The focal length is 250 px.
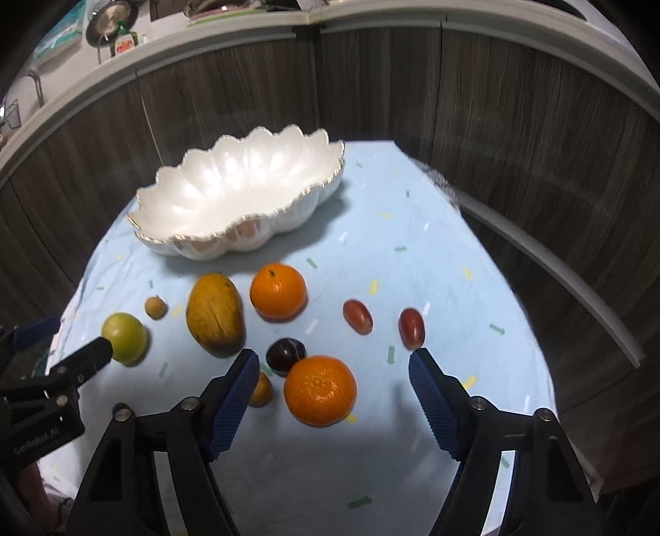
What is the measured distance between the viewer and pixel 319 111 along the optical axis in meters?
0.604

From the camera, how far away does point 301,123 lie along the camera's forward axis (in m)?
0.608

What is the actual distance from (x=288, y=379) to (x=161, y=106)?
599mm

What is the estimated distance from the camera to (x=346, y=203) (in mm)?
308

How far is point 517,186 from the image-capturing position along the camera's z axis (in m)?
0.305

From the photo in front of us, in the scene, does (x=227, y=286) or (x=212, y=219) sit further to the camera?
(x=212, y=219)

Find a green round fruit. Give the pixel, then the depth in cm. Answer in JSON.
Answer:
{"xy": [123, 338], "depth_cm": 15.9}

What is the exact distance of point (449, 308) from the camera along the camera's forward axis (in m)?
0.198

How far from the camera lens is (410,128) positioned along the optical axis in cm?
41.7

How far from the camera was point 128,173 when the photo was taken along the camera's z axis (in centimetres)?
39.7

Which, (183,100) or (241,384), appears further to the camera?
(183,100)

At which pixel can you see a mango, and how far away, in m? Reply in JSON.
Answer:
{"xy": [214, 313], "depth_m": 0.178}

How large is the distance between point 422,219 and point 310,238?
13.0 cm

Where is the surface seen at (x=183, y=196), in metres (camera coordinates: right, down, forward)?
(-0.229, -0.132, 0.324)

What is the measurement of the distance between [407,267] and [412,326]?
0.239 feet

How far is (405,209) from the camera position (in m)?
0.291

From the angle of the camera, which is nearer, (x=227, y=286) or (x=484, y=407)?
(x=484, y=407)

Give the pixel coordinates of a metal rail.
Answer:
(557,268)

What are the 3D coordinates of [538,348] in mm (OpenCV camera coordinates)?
(177, 57, 159)

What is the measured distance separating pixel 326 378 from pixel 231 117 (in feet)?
2.029

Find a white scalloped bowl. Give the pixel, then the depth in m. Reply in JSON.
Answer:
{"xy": [185, 241], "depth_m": 0.185}

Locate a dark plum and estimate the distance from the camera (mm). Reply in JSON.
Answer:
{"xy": [286, 354], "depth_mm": 161}
